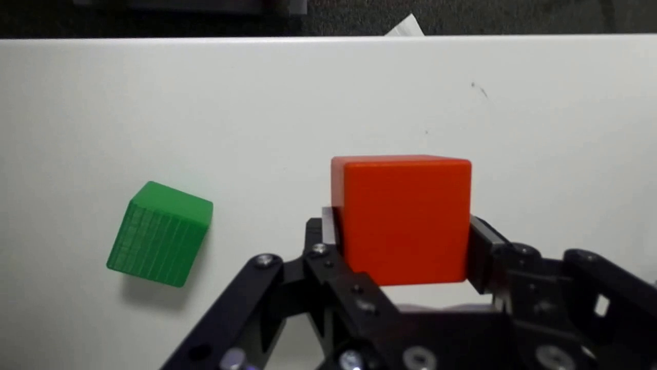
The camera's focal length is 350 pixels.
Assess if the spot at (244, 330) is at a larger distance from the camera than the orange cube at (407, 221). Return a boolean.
false

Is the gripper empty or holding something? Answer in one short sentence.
The gripper is holding a block.

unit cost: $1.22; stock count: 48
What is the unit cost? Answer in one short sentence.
The unit cost is $1.22.

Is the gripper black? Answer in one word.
Yes

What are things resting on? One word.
Table

